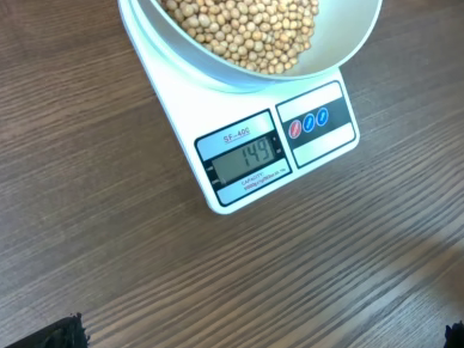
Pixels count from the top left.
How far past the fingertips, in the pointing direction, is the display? around 21.7 cm
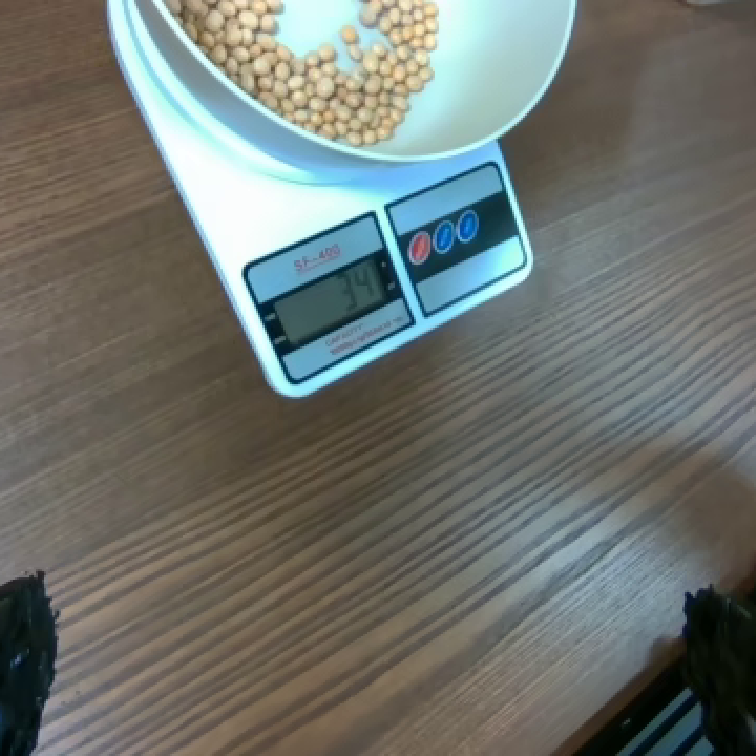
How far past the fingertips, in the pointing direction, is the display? around 21.3 cm
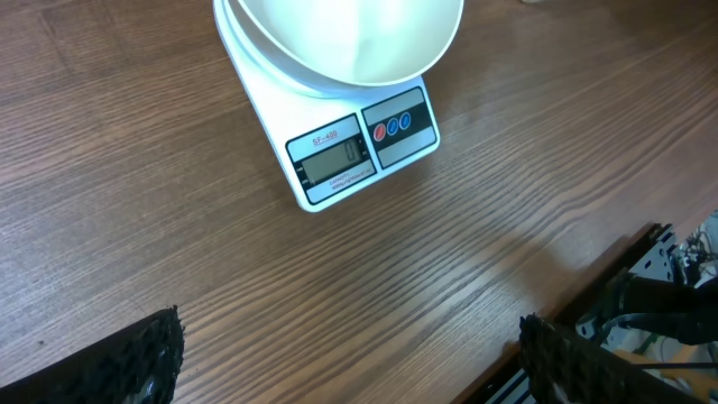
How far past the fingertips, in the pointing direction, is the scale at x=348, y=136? around 22.6 cm
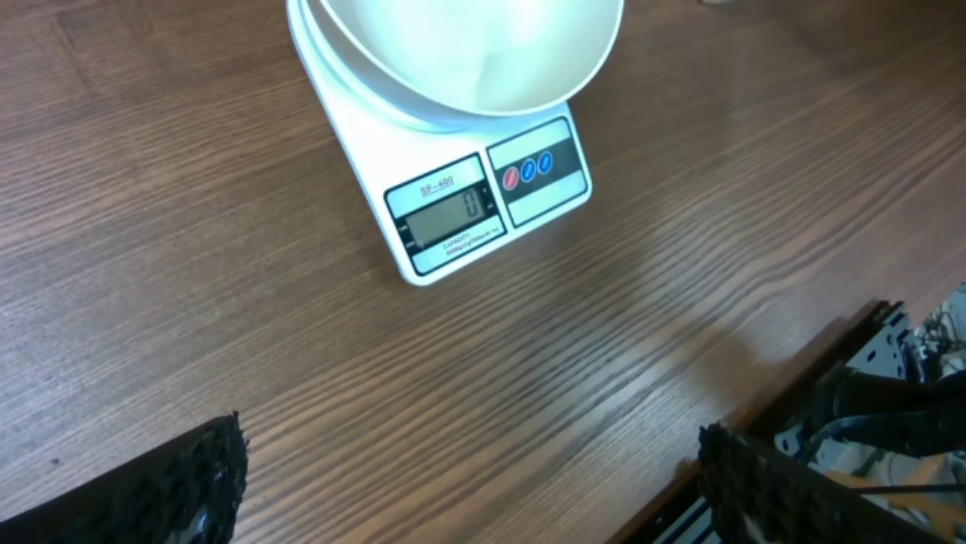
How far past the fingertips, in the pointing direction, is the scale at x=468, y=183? around 22.6 cm
